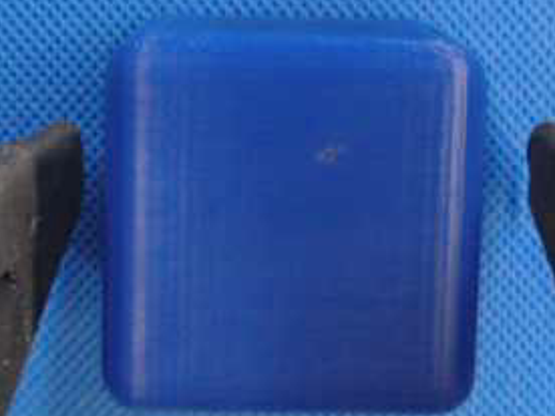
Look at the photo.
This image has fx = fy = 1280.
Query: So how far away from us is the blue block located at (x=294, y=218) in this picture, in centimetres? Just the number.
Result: 13
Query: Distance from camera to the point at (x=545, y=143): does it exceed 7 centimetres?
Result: yes
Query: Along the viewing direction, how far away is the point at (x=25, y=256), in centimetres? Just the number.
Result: 15
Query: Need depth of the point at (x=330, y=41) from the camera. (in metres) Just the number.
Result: 0.13
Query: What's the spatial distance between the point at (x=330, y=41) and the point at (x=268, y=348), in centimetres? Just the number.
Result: 3
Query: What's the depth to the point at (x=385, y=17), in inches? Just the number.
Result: 6
